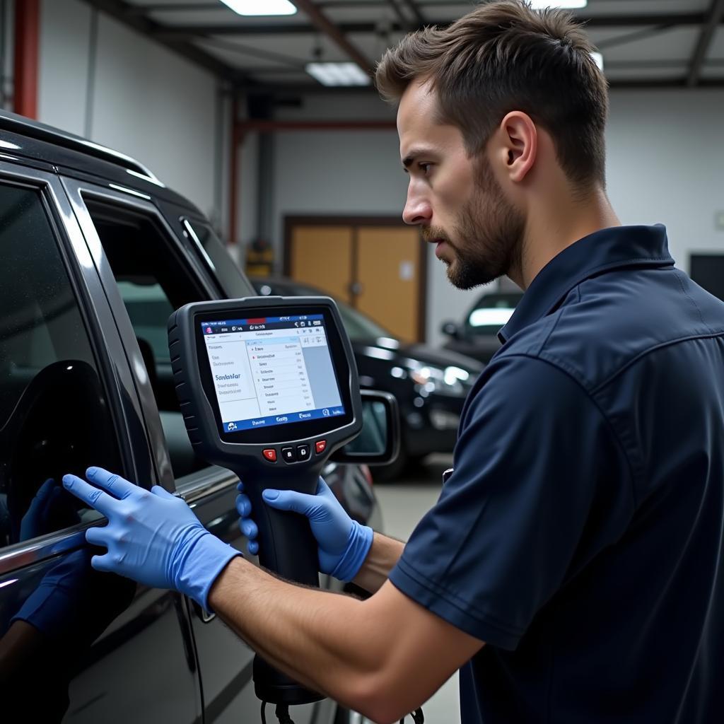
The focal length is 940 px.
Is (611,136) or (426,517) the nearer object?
(426,517)

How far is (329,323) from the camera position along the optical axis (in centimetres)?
152

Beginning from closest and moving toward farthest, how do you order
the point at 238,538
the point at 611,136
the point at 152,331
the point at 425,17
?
the point at 238,538 → the point at 152,331 → the point at 425,17 → the point at 611,136

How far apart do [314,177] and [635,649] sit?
12641 mm

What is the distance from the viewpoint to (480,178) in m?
1.24

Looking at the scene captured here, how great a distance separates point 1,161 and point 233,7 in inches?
316

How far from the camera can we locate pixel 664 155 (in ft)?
39.9

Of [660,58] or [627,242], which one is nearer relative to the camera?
[627,242]

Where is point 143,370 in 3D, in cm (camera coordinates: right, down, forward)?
(-32, 1, 139)

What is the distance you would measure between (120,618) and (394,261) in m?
12.1

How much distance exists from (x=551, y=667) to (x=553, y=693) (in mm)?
30

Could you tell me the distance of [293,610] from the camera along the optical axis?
114cm

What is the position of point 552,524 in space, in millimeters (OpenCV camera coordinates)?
(202, 172, 1001)

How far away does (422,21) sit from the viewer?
1031 centimetres

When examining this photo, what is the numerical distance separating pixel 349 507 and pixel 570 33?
1134mm

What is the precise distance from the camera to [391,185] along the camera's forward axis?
13.1 m

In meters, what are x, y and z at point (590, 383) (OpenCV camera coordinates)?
(0.24, 0.02, 1.00)

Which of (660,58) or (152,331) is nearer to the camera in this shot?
(152,331)

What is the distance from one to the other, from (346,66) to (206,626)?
10014 millimetres

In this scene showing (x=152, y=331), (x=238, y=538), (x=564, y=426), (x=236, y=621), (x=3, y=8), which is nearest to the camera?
(x=564, y=426)

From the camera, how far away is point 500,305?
370 inches

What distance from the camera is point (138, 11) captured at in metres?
9.49

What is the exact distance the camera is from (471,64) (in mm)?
1251
